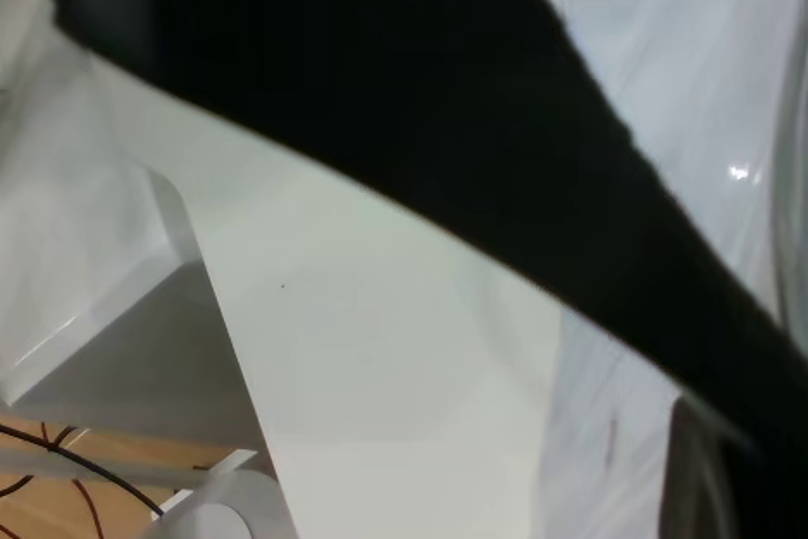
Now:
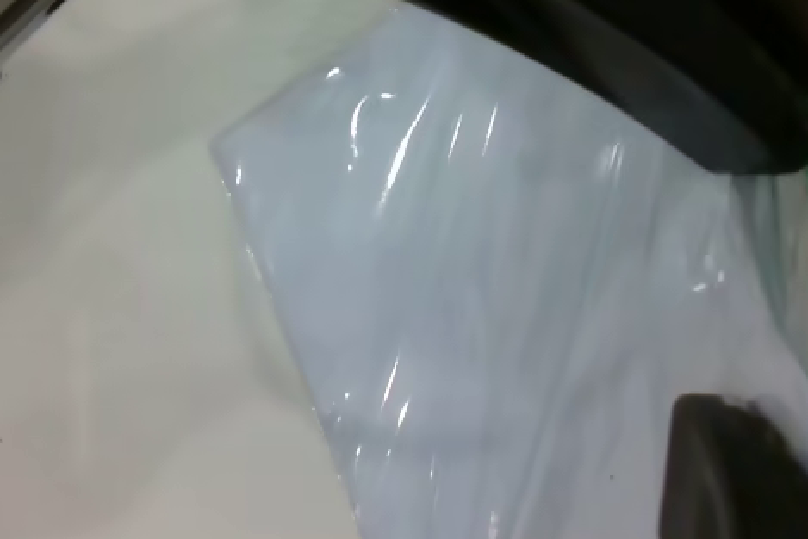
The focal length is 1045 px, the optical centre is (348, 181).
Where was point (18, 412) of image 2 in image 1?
[323, 316]
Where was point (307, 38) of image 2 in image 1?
out of view
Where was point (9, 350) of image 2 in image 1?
[313, 253]
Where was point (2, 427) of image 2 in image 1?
[307, 330]
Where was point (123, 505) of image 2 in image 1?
[435, 423]
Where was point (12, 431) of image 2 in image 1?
[317, 334]
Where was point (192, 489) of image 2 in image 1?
[511, 418]
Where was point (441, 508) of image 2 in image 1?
out of view
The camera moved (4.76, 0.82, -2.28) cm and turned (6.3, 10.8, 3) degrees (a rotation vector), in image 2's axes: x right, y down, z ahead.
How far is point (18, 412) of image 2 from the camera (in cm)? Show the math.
In image 1: (323, 316)
Lens distortion: small
Corrected for the turn = (323, 316) rotated by (-6.3, -10.8, -3) degrees = (130, 446)
Disparity in x = 130 - 18 = 112 px
Pixels from centre = 130 - 348 = -218 px
Depth = (focal length * move right - pixels from centre * move ahead) / disparity = (1045 * 4.76 - (-218) * (-2.28)) / 112 = (4974.2 - 497.04) / 112 = 4477.16 / 112 = 40.0 cm
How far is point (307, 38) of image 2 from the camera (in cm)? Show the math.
In image 1: out of view, so can't triangulate
Depth ~ 40.4 cm
